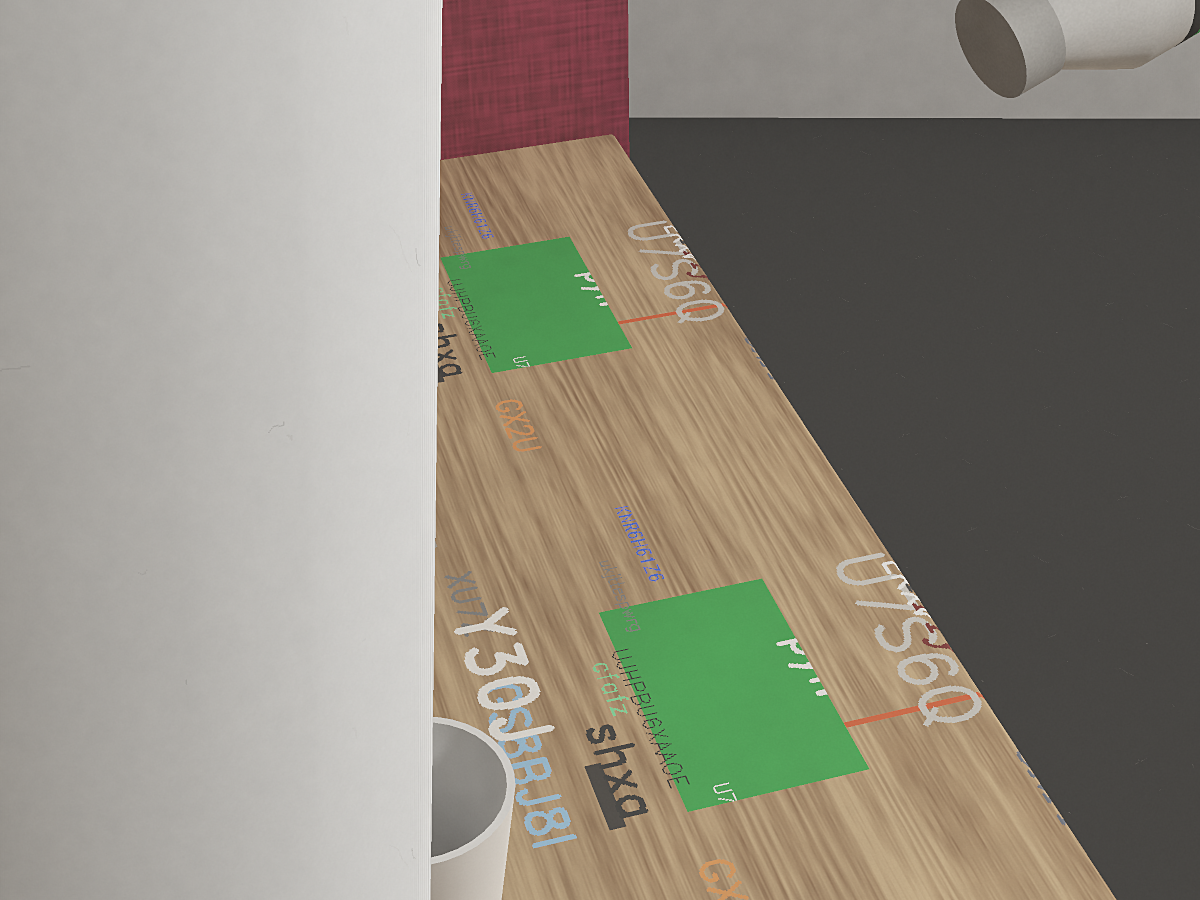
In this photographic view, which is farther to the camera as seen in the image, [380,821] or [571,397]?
[571,397]

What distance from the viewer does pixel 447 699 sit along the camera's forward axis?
830mm

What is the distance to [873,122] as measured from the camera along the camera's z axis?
3.30m

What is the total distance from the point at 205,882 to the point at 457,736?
518mm

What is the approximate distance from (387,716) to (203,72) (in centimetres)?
7.8

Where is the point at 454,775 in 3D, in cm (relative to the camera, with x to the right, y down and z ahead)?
(-5.4, 12.2, 71.0)

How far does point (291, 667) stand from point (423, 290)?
1.51 inches

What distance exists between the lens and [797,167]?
10.418ft

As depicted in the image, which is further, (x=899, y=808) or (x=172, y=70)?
(x=899, y=808)

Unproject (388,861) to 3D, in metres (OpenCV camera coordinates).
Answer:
(-0.023, 0.045, 0.210)

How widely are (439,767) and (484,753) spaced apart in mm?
25

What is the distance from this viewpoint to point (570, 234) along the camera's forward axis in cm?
115.2

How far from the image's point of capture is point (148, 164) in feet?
0.48

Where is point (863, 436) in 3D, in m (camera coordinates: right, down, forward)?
(0.356, -0.018, 2.563)

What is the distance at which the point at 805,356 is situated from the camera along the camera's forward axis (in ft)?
8.93

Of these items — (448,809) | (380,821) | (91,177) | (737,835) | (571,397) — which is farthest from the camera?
(571,397)

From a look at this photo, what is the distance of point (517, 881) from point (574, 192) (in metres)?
0.56

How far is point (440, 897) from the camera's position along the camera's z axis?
0.66 m

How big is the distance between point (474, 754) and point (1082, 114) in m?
2.83

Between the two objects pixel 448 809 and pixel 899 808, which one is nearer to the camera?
pixel 448 809

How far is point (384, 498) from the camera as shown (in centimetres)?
18.5

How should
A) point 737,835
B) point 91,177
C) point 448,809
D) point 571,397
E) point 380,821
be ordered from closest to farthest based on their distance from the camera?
point 91,177 → point 380,821 → point 448,809 → point 737,835 → point 571,397

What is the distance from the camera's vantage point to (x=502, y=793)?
686 millimetres
